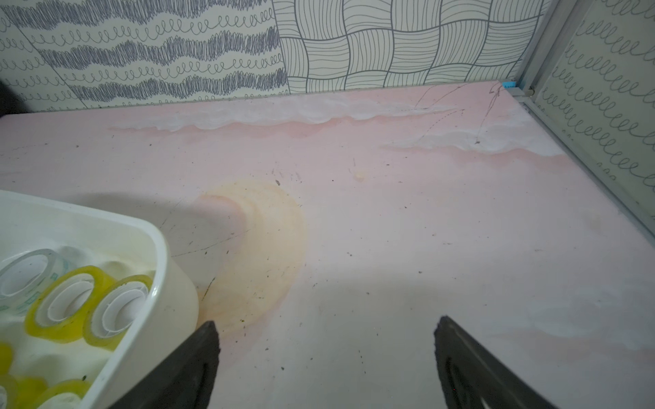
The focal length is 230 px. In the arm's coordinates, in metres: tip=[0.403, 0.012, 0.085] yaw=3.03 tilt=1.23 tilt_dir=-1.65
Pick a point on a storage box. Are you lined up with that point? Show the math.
Storage box: pixel (160, 247)
Going straight down, the gripper lands at: (333, 368)
Error right in the image ≈ -0.100 m
Error up in the image ≈ 0.045 m
Image right, in the arm's axes = (cos(yaw), sin(yaw)) = (cos(3.03), sin(3.03)) = (-0.994, 0.111)
Image up, in the arm's axes = (-sin(yaw), cos(yaw)) = (-0.111, -0.994)
Move = error right * image right + error up * image up = -0.100 * (-0.994, 0.111) + 0.045 * (-0.111, -0.994) = (0.094, -0.056) m
New position = tip + move = (0.403, 0.012) + (0.094, -0.056) = (0.497, -0.044) m
Distance to move = sqrt(0.094^2 + (-0.056)^2) = 0.109 m
Lined up (within 0.02 m)? 0.109 >= 0.02, so no
